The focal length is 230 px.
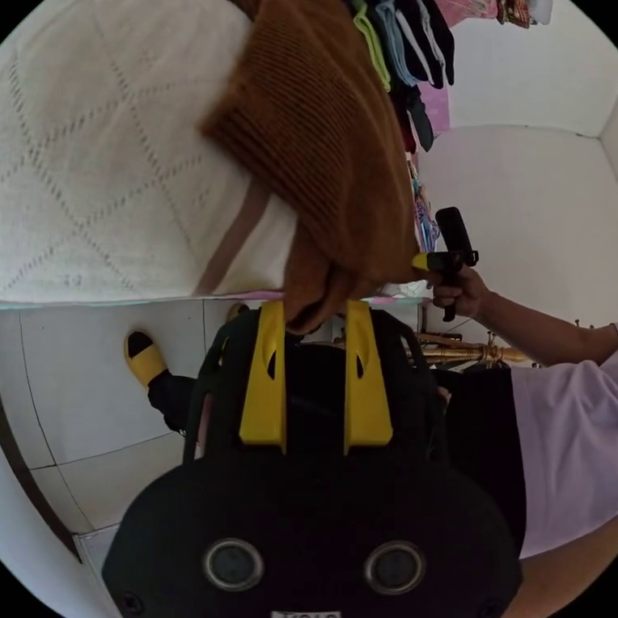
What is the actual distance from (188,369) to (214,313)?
326mm

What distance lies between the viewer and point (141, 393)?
82.6 centimetres

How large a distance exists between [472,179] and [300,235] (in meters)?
2.672

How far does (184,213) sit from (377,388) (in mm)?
105

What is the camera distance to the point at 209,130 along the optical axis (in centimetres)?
7.1

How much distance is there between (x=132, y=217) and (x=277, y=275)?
0.112 meters

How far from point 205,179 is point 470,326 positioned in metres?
2.175

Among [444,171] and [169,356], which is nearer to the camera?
[169,356]

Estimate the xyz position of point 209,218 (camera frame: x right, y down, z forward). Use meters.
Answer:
(-0.047, -0.042, 0.095)

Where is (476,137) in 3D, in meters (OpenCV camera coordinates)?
(1.848, -1.882, 1.621)

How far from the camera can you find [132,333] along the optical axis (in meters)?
0.786

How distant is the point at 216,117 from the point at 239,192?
0.128 feet

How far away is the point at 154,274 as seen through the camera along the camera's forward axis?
92mm

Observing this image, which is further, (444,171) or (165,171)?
(444,171)

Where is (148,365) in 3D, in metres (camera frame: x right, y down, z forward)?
(-0.683, 0.242, 0.806)

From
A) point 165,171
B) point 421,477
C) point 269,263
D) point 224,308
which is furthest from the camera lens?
point 224,308

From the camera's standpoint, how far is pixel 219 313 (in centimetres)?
118.4

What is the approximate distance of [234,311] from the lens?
1192 millimetres

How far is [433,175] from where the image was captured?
1990 millimetres

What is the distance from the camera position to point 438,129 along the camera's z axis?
176.4 cm

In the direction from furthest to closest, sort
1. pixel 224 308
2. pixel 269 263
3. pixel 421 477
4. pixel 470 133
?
1. pixel 470 133
2. pixel 224 308
3. pixel 269 263
4. pixel 421 477

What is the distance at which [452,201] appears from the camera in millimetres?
1909

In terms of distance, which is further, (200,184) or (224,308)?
(224,308)
